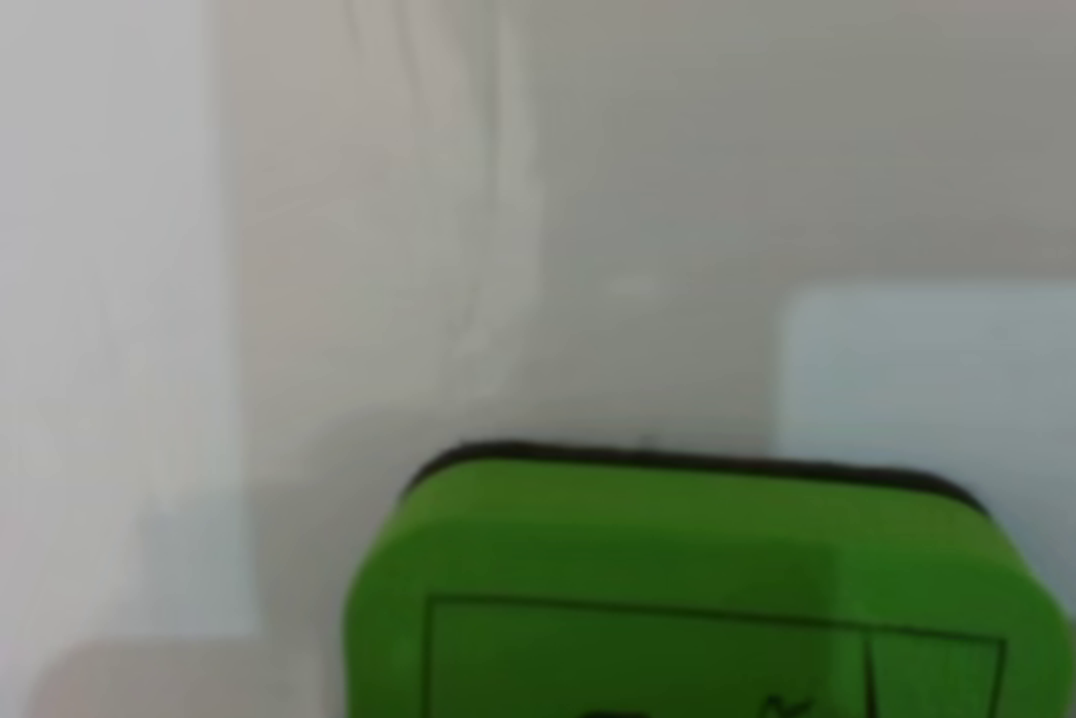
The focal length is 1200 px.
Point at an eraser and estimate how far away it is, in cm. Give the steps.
Pixel: (701, 679)
Opposite edges: (349, 701), (1067, 701)
Size in the image = 1067 - 349 = 718 px
Physical size ≈ 5.6 cm
Distance = focal length * physical size / size in the image = 1200 * 5.6 / 718 = 9.4 cm
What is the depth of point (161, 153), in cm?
10.5
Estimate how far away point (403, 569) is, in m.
0.091
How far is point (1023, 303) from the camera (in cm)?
10.6
